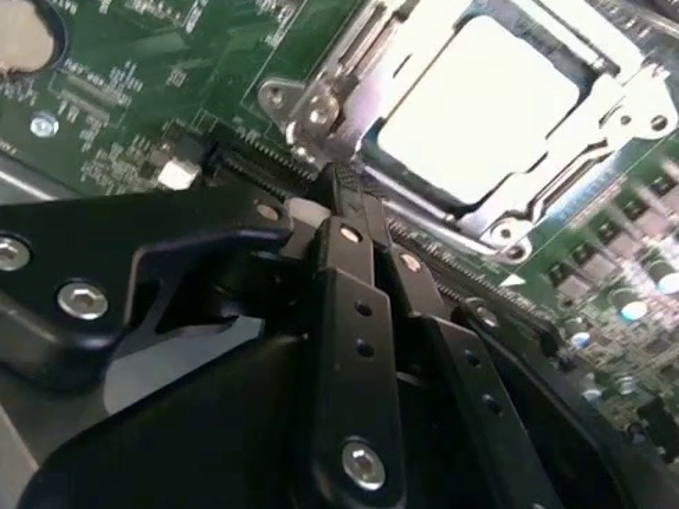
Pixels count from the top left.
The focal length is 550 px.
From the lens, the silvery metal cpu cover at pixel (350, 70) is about 5.6 inches away.
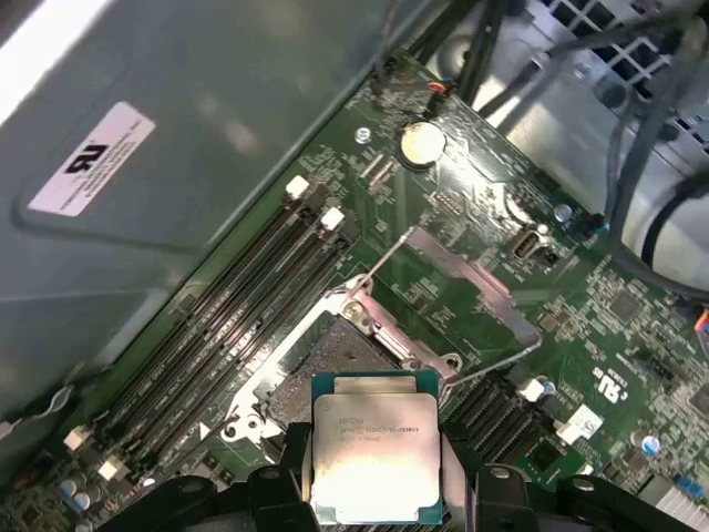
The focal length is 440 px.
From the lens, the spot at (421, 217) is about 8.1 inches away.
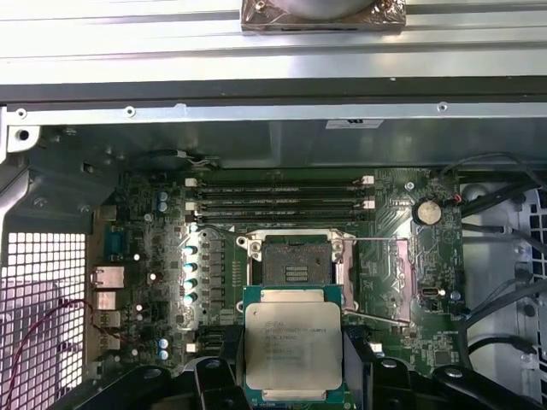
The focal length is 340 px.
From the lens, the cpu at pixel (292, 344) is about 6.0 inches away.
